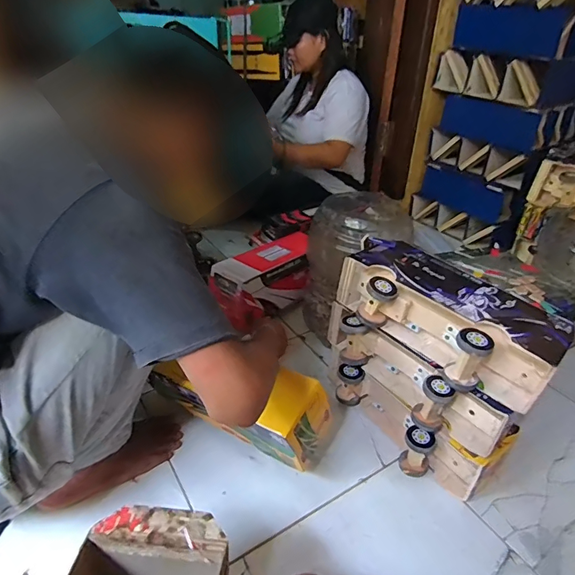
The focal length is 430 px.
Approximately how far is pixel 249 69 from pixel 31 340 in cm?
162.5

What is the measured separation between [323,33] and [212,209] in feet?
2.21

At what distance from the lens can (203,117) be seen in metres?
1.34

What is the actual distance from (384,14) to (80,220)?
1536mm

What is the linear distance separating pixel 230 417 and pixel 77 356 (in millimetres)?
206

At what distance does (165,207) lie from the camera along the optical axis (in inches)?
52.58

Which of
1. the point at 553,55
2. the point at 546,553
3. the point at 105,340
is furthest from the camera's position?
the point at 553,55

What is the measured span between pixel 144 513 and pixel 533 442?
0.72 metres

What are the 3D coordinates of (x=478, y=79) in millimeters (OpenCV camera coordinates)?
(602, -657, 1346)

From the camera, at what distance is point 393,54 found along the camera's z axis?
1.51 metres

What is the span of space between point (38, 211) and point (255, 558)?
56.7 cm

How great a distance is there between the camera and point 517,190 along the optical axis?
136.5cm

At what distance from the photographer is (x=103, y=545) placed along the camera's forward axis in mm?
496

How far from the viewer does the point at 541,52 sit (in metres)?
1.20

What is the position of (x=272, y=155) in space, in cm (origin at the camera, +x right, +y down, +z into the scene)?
(-5.0, -44.2, 145.5)

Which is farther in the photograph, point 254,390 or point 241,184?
point 241,184

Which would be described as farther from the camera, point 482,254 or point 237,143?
point 237,143

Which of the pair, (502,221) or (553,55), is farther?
(502,221)

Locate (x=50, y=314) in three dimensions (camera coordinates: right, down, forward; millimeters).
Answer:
(-272, 31, 509)

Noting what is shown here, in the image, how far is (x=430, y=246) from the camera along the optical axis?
146.6 cm

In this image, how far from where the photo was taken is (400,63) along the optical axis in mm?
1483

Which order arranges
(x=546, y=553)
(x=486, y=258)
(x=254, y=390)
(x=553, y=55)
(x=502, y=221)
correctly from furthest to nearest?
(x=502, y=221) → (x=553, y=55) → (x=486, y=258) → (x=546, y=553) → (x=254, y=390)

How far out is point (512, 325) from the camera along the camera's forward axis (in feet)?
2.07
